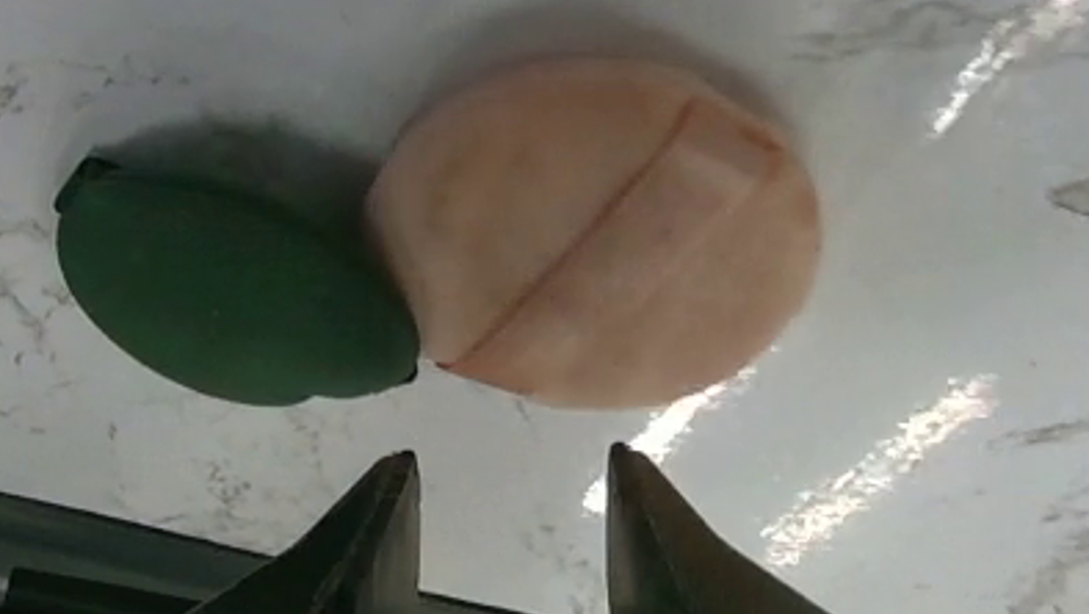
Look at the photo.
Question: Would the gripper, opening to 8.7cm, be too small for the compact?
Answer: no

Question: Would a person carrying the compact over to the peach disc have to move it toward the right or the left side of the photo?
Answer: right

